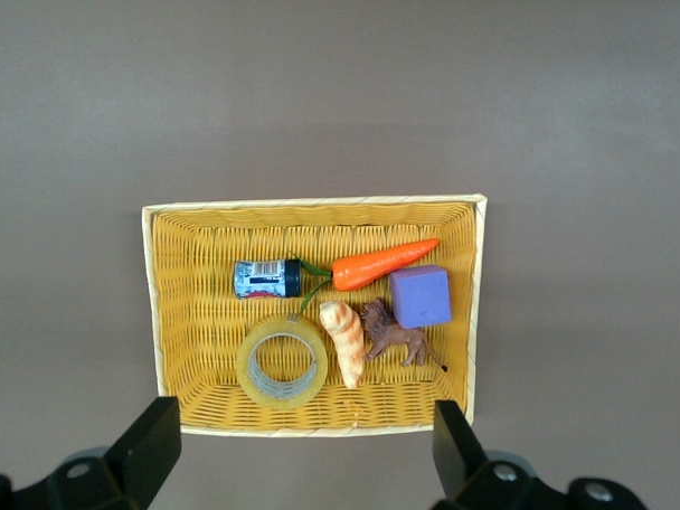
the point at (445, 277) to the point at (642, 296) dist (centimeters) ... 28.5
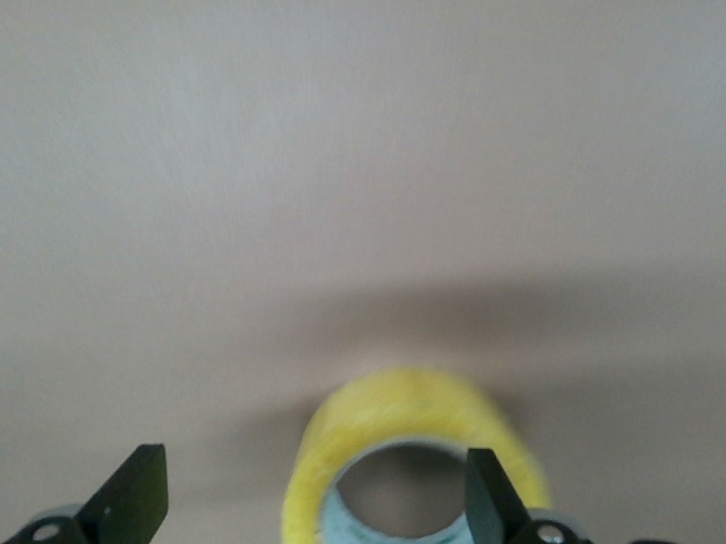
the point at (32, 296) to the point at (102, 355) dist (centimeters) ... 4.6
